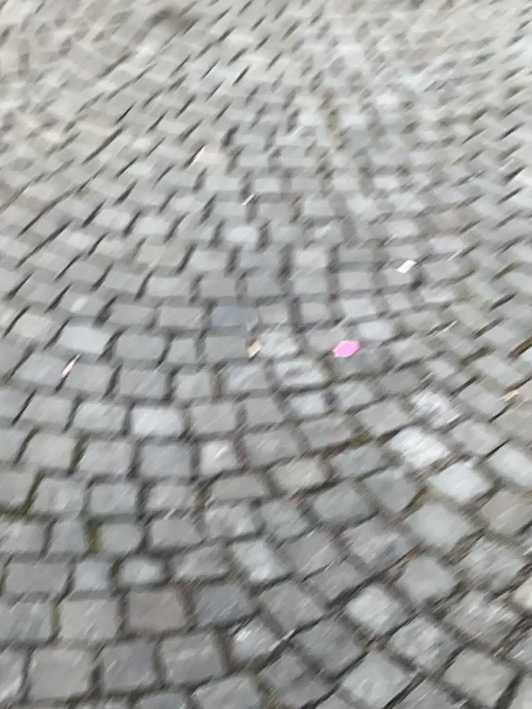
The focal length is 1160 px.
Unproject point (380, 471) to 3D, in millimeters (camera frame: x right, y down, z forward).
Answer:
(190, 195, 1934)

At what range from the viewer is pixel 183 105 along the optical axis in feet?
9.15

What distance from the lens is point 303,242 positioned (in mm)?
2407

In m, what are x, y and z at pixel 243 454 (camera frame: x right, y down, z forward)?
(-0.04, 0.17, 1.96)

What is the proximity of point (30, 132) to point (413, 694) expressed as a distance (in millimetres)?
1644

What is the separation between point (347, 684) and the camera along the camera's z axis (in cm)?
161

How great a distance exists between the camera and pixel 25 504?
186cm

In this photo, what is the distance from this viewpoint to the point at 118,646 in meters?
1.65

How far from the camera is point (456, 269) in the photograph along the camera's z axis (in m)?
2.35

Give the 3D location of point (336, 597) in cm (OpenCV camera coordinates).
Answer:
(11, 36, 173)

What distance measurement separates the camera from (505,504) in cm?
188

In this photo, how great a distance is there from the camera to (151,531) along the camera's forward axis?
182 cm

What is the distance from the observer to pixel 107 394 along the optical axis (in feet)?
6.74

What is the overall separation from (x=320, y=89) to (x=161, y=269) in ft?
2.63
